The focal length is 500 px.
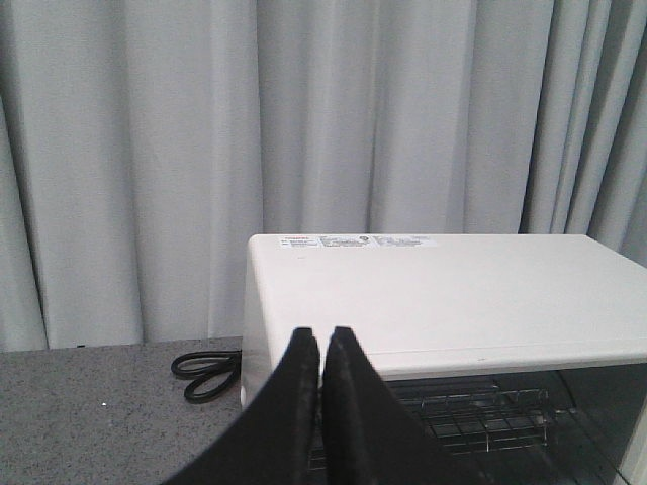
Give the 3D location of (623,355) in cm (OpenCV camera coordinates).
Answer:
(19.1, 8.5, 32.1)

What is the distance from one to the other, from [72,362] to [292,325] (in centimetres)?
38.7

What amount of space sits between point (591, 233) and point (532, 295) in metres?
0.491

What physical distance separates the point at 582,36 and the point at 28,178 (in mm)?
685

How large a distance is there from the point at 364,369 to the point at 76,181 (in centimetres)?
52.8

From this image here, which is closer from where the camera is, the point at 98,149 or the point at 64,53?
the point at 64,53

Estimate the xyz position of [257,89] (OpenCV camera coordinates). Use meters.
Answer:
(-0.074, -0.148, 0.556)

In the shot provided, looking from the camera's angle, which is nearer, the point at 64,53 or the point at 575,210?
the point at 64,53

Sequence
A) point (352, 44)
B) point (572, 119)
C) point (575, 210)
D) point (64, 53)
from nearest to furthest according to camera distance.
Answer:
point (64, 53) → point (352, 44) → point (572, 119) → point (575, 210)

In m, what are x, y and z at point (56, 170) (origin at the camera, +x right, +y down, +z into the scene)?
(-0.281, -0.055, 0.528)

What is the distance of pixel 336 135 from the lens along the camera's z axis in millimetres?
607

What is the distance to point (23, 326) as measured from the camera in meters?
0.580

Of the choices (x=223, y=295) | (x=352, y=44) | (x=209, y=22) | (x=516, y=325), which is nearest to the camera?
(x=516, y=325)

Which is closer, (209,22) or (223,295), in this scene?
(209,22)

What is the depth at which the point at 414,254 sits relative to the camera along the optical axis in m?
0.444

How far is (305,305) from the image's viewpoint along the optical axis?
0.340m

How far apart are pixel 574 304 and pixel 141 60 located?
475 millimetres

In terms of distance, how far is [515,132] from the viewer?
27.10 inches

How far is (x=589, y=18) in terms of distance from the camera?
2.137 ft

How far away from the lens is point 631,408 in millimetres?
393

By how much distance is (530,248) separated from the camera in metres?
0.483

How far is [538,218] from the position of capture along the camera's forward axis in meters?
0.736

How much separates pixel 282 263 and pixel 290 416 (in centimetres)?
32.9
